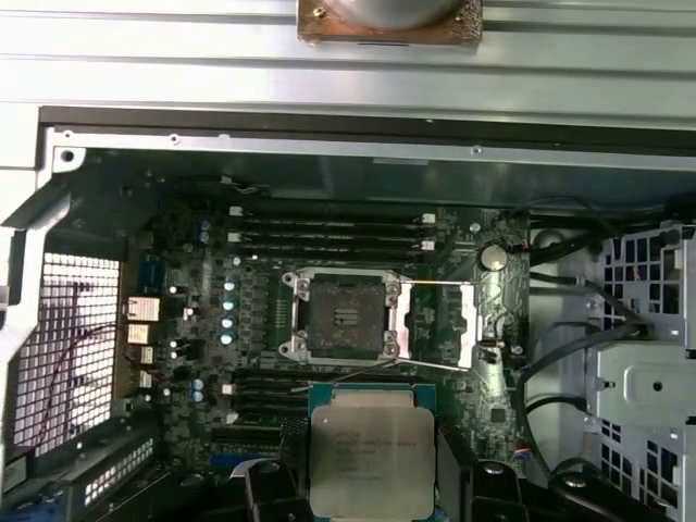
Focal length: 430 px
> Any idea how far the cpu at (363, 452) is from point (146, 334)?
22.6 centimeters
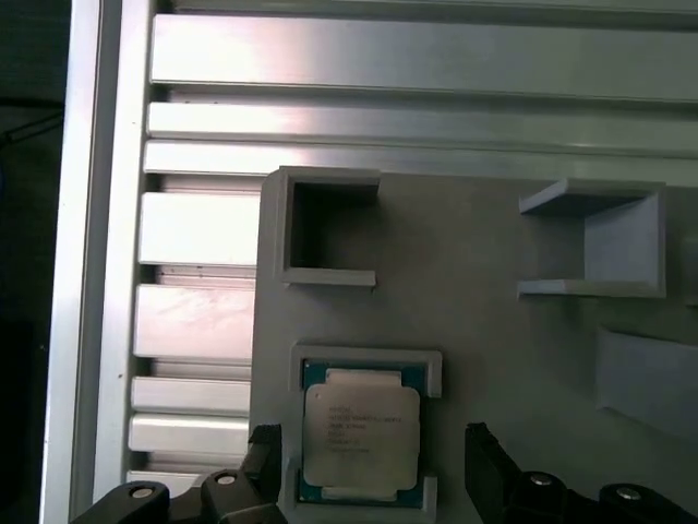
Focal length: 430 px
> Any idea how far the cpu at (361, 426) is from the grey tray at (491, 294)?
7.4 centimeters
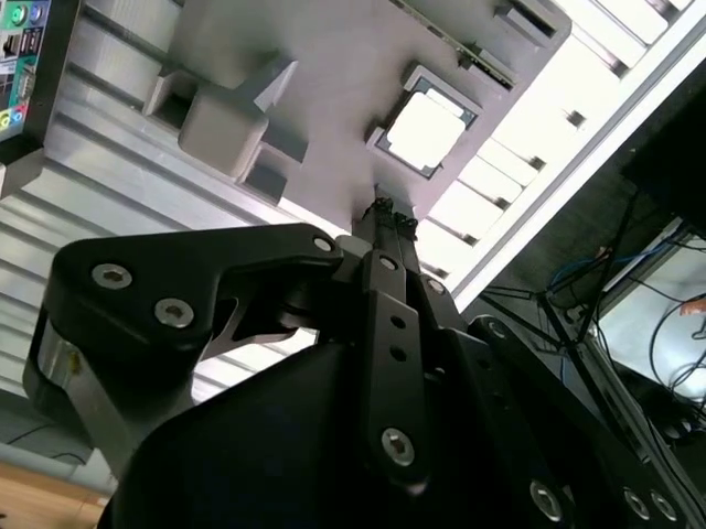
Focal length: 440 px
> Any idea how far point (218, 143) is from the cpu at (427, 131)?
16.5 centimeters
